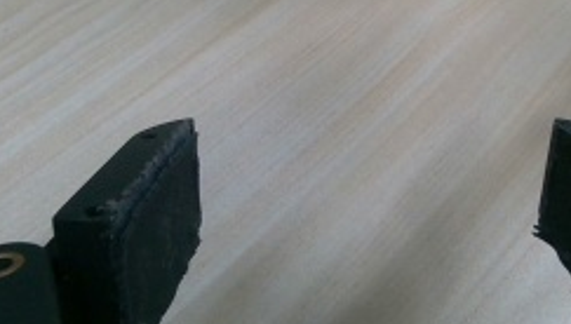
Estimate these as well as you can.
(1) Which is nearer to the camera, would you say: the point at (250, 27) or the point at (146, 261)?
Solution: point at (146, 261)
(2) How far into the scene is the point at (313, 287), counting from the camera (mm)? Roughly is fine. Number only.
Solution: 130
(3) distance the point at (365, 196) and the point at (250, 27)
Report lengths in mm. Roughly is fine. Number only.
Solution: 67
(4) So how far away from us is the point at (501, 245) in this picture (mm)? Roughly is fine. Number only.
Solution: 136
(5) Quick one: depth of the point at (207, 304) (mm)? Roughly is fine. Number only.
Solution: 128
(6) Estimate the distance between the camera and the point at (158, 66). Report lengths in mm. Roughly is fine. Number only.
Solution: 156
